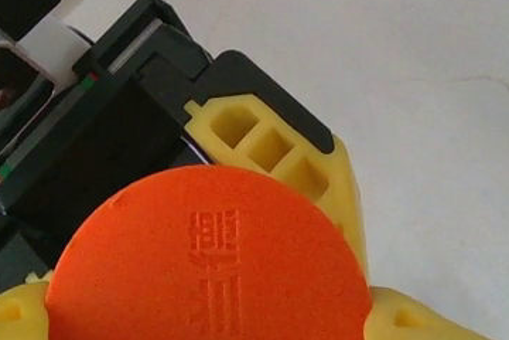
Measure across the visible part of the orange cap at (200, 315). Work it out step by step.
Physical size ≈ 4.5 cm
Opposite edges: (50, 315), (365, 315)
Apparent size = 365 - 50 = 315 px
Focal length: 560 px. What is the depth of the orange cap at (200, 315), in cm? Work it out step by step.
Distance = focal length × physical size / apparent size = 560 × 4.5 / 315 = 8.0 cm
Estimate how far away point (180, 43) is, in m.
0.155
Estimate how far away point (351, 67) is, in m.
0.449
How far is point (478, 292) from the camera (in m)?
0.338
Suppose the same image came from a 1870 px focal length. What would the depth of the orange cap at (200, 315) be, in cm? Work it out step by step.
Distance = focal length × physical size / apparent size = 1870 × 4.5 / 315 = 26.7 cm
